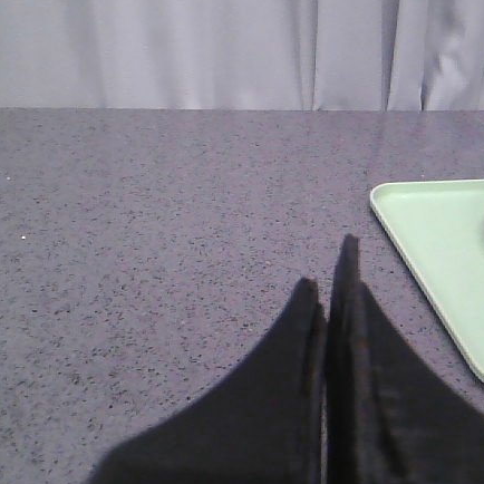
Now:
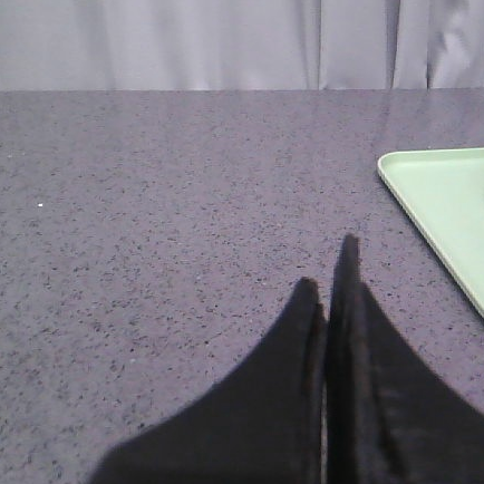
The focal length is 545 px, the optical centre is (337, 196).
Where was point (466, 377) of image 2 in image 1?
hidden
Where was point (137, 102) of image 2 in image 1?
[127, 121]
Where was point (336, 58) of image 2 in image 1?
[331, 79]
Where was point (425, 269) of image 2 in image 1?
[415, 314]
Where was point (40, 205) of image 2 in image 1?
[23, 238]
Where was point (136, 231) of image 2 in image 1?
[121, 268]
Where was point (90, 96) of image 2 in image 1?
[79, 114]
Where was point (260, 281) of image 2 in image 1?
[246, 327]
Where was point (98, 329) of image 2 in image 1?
[77, 381]
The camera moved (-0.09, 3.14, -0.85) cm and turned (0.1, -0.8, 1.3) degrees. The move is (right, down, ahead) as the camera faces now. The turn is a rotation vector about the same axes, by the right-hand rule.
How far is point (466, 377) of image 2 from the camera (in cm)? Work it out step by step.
Match in image 1: hidden, so can't triangulate
Depth ≈ 31.6 cm
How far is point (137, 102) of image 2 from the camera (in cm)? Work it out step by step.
Match in image 1: (127, 121)
Lens distortion: small
Without the rotation = (127, 121) rotated by (-0.1, 0.8, -1.3) degrees = (134, 127)
Parallax in y = 127 - 102 = 25 px
Pixels from centre = 127 - 196 = -69 px
Depth = (focal length * move down - pixels from centre * move ahead) / parallax = (545 * 3.14 - (-69) * (-0.85)) / 25 = (1711.3 - 58.65) / 25 = 1652.65 / 25 = 66.1 cm
